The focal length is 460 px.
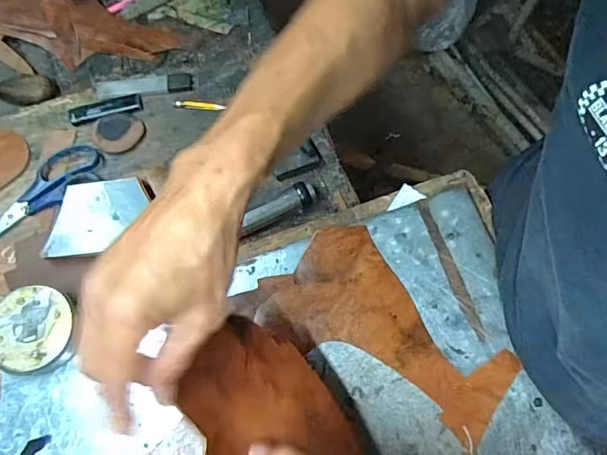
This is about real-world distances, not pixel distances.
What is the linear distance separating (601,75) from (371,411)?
0.981 ft

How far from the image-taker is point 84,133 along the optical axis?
53.1 cm

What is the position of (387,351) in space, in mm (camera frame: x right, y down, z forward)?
(74, 110, 410)

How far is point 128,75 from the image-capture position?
583mm

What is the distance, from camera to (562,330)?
32.4 centimetres

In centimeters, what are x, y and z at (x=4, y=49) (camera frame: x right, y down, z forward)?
(-37.9, -22.6, 59.0)

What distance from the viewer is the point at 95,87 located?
565mm

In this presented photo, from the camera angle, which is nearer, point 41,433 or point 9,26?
point 41,433

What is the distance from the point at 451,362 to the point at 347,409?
100 millimetres

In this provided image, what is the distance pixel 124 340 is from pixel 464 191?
1.153 ft

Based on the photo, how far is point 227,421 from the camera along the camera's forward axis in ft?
1.005

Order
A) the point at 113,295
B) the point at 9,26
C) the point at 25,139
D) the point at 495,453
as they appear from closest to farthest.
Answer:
the point at 113,295, the point at 495,453, the point at 25,139, the point at 9,26

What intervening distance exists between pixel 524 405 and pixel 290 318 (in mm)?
213

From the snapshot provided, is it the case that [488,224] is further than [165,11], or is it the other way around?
[165,11]

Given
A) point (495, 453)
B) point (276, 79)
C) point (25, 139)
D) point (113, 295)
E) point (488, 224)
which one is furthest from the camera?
point (25, 139)

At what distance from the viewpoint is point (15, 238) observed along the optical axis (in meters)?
0.484

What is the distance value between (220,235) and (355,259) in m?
0.207

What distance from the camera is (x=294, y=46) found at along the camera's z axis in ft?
0.989

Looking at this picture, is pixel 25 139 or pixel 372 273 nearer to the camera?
pixel 372 273

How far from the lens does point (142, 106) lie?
54.7cm

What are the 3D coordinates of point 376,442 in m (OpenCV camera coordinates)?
(0.061, 0.179, 0.388)

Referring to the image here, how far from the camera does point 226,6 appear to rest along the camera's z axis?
633 millimetres

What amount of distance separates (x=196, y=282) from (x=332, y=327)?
0.655ft
